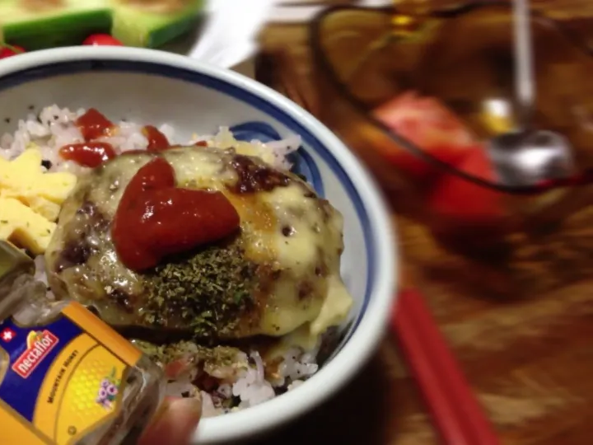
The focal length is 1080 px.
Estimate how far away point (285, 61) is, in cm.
40.5
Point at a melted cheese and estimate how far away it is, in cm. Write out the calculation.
Position in the image: (264, 237)
Edge pixels: (59, 222), (338, 264)
Apparent span = sqrt((338 - 59)^2 + (264 - 222)^2) = 282 px
Real span ≈ 7.4 cm
Distance from the camera = focal length * real span / apparent span = 1080 * 7.4 / 282 = 28.3 cm
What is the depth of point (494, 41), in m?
0.409
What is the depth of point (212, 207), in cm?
27.7
